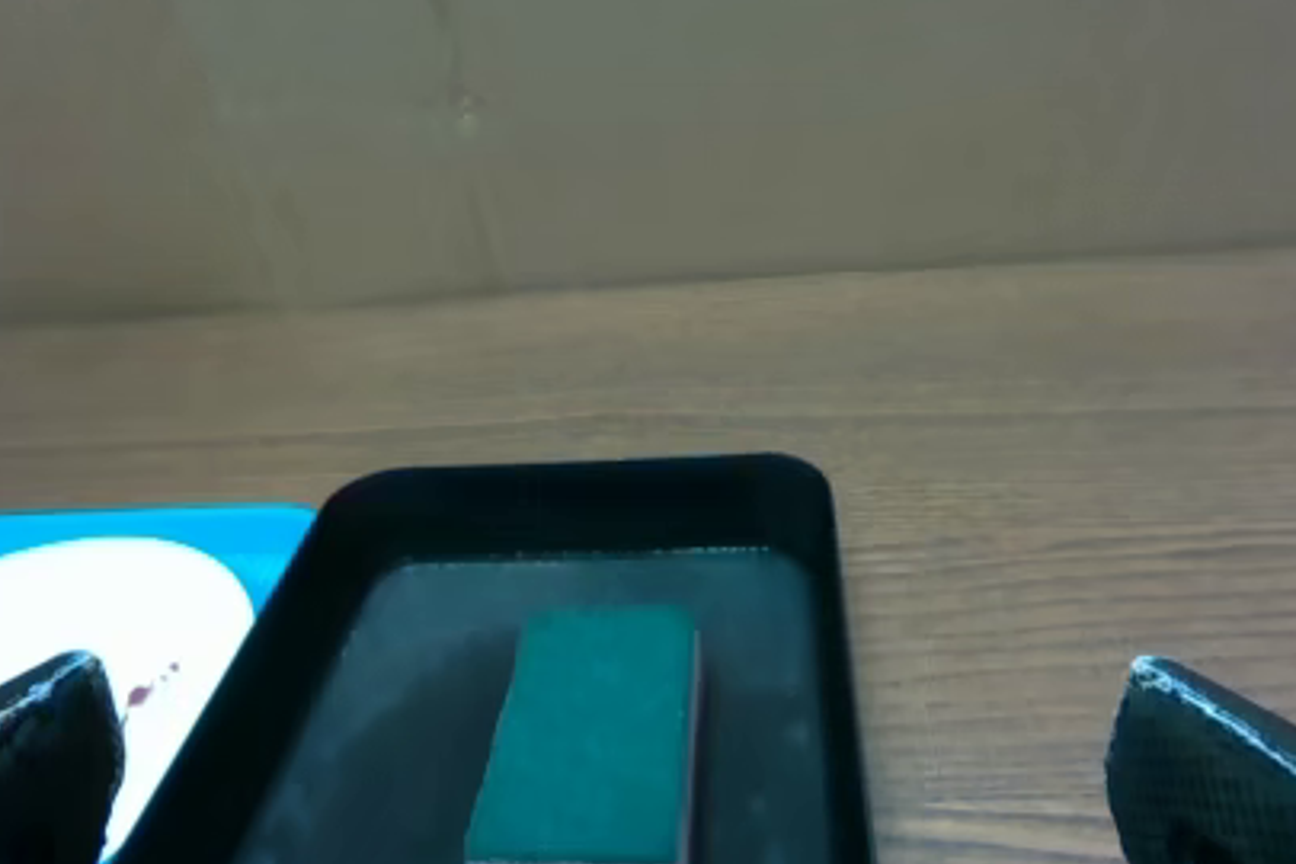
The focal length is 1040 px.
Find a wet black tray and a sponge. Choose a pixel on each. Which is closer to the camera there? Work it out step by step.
Wet black tray: at (315, 798), depth ≈ 31.7 cm
Sponge: at (577, 830), depth ≈ 26.0 cm
Depths: 26.0 < 31.7
Answer: sponge
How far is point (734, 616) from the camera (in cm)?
36.6
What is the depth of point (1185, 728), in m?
0.083
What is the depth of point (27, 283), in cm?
69.8
